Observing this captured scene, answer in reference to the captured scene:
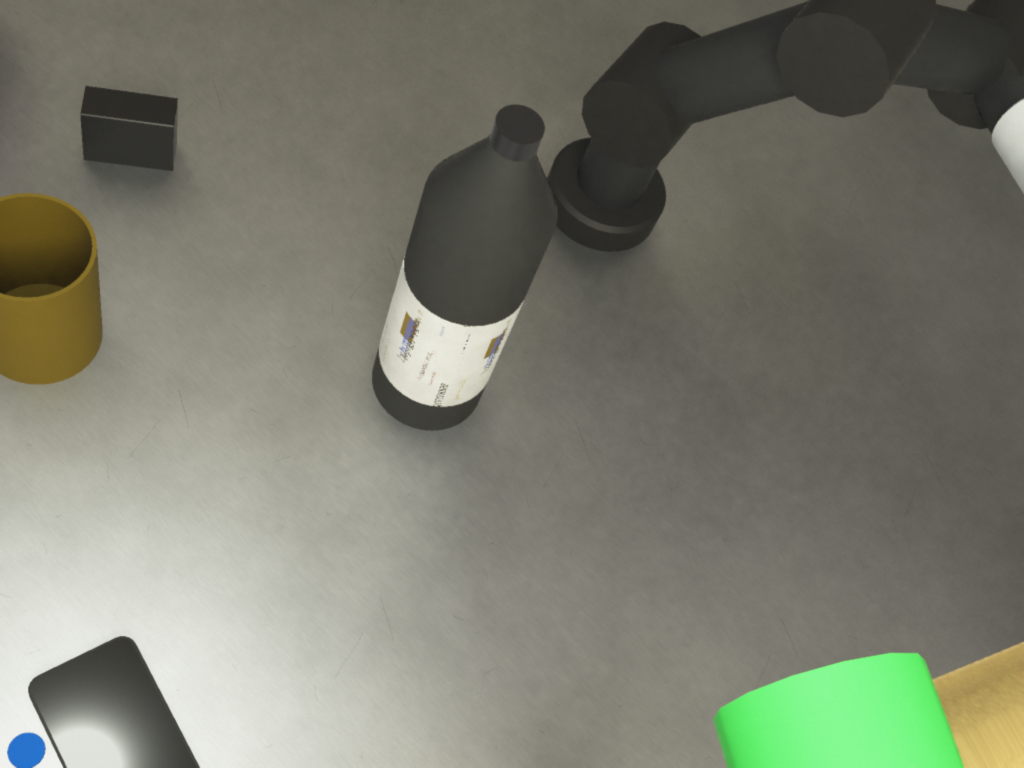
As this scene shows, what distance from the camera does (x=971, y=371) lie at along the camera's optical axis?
1163mm

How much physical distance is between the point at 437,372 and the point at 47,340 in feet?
0.889

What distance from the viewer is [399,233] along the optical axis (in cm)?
109.1

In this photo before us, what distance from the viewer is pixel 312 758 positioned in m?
0.865

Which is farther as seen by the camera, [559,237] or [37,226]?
[559,237]

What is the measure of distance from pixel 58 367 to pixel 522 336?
361mm

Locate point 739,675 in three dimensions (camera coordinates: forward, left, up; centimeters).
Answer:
(96.6, -16.9, -21.7)

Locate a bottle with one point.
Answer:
[465,274]

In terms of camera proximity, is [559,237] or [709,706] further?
[559,237]

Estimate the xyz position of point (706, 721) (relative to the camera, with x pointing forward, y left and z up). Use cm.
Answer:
(94.3, -14.1, -24.5)

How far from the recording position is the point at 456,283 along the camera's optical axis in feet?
2.742

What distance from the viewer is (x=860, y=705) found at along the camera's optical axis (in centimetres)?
36.7

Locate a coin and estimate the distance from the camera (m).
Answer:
[26, 750], 0.825 m

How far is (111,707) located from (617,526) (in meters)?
0.390

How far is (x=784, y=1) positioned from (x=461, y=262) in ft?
2.286

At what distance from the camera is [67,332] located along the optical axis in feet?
2.971

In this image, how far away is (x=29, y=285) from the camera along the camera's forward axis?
98.2cm

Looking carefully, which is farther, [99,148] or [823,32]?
[99,148]

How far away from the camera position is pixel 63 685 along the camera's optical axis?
843 millimetres
